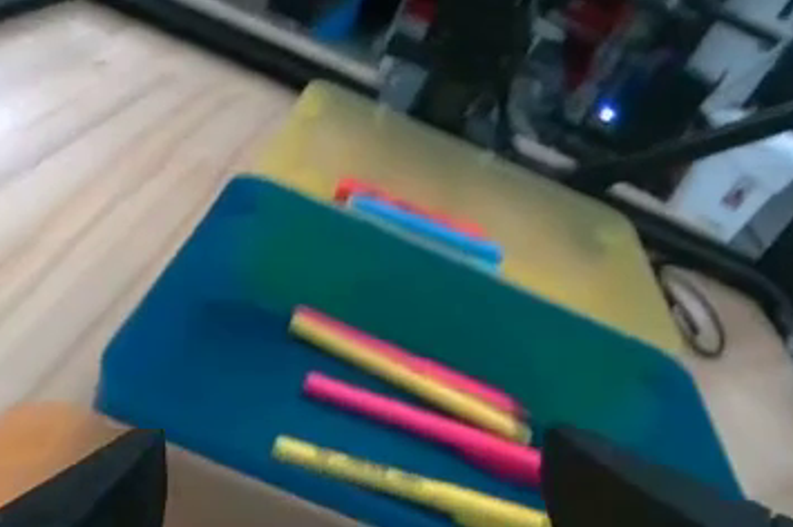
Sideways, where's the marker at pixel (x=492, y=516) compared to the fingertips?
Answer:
right 78 mm
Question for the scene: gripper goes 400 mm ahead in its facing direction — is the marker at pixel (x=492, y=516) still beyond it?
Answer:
no
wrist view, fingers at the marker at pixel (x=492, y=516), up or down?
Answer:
down
